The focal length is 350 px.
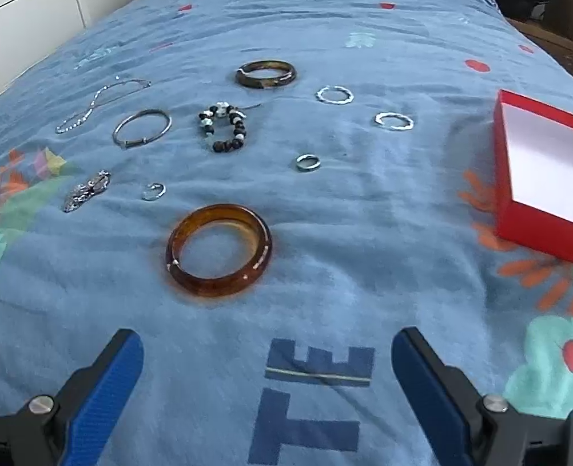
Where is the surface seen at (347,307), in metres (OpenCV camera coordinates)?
(0.037, 0.045, 0.209)

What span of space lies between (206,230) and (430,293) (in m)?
0.165

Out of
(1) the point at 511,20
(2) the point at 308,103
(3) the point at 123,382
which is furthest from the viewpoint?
(1) the point at 511,20

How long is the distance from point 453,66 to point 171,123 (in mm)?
419

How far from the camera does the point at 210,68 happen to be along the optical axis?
0.451 m

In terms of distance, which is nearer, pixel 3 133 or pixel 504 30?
pixel 3 133

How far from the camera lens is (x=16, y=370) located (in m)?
0.188

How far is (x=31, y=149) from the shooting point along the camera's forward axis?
369mm

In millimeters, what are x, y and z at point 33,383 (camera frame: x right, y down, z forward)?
(-176, 107, 182)

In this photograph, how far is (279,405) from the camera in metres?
0.174

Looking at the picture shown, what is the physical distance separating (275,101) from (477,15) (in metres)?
0.825

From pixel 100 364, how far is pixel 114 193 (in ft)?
0.827

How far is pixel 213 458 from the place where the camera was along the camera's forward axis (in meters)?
0.159

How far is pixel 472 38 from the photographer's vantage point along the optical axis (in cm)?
57.2

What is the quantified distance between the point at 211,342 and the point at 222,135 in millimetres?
214

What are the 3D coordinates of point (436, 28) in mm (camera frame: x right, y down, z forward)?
(319, -426, 597)

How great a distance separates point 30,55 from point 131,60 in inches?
37.19

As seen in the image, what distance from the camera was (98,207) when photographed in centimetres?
28.8

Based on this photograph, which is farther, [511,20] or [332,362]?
[511,20]

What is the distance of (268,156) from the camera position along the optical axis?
0.305m

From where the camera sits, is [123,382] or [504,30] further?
[504,30]

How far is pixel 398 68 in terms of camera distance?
0.433 metres

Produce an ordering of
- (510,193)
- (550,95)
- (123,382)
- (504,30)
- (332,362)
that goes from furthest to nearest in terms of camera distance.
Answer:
(504,30) > (550,95) > (510,193) > (332,362) > (123,382)
